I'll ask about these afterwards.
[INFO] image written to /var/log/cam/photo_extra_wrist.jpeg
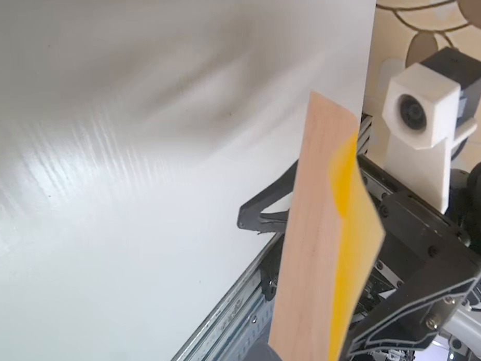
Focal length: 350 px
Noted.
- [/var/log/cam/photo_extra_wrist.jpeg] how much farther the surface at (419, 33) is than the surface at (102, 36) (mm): 353
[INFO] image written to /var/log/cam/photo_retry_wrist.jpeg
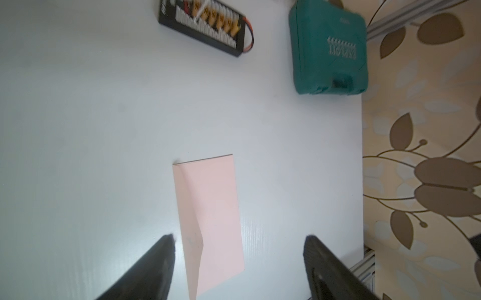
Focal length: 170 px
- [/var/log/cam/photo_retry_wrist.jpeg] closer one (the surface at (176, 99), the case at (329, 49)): surface at (176, 99)
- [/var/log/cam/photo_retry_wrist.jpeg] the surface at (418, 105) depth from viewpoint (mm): 480
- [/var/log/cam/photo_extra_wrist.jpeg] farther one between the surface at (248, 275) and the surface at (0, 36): surface at (248, 275)
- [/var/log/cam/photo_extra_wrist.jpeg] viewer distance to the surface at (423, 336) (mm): 193
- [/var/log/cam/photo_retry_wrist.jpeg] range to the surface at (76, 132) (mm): 214
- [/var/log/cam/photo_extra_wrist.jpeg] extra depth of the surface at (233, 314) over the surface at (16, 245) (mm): 206
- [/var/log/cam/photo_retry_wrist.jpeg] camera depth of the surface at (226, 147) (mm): 316
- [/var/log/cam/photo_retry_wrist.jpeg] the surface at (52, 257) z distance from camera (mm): 205
